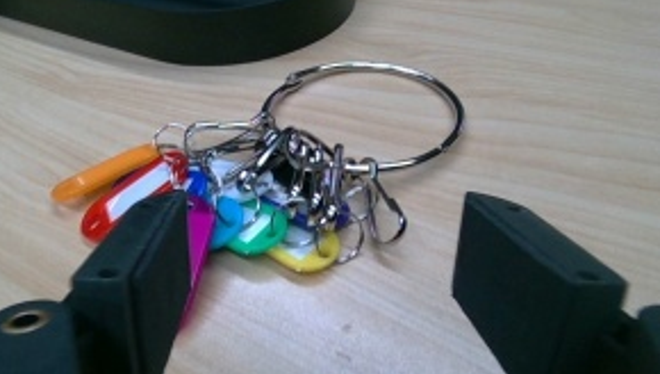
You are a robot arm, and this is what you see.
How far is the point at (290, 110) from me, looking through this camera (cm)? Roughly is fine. 23 cm
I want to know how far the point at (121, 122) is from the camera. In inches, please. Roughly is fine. 9 in
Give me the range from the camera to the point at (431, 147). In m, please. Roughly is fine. 0.21 m
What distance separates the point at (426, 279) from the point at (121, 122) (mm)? 156 mm
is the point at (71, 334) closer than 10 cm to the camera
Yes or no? yes
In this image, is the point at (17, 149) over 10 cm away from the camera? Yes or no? yes
